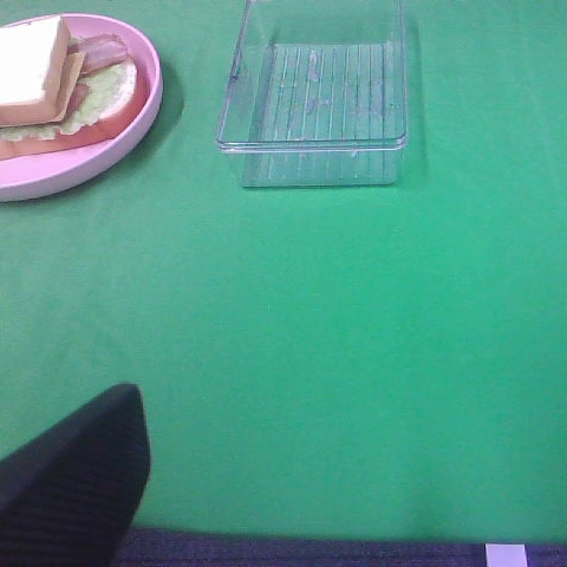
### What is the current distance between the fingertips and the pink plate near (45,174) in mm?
417 mm

